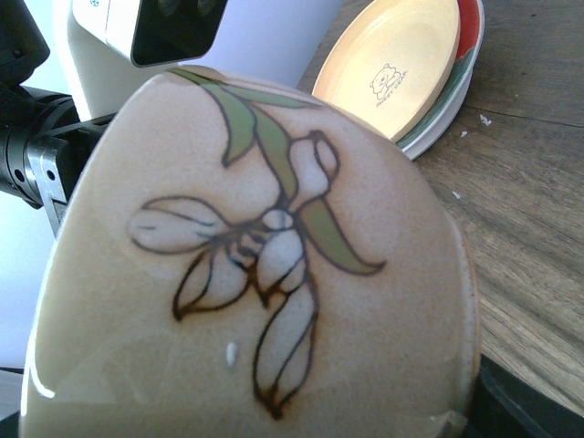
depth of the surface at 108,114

125 millimeters

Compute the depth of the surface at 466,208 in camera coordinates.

295 millimeters

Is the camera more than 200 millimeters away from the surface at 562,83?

Yes

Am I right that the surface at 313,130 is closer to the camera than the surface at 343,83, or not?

Yes

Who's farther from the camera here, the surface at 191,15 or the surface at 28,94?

The surface at 28,94

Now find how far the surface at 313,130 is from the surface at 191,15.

78 millimeters

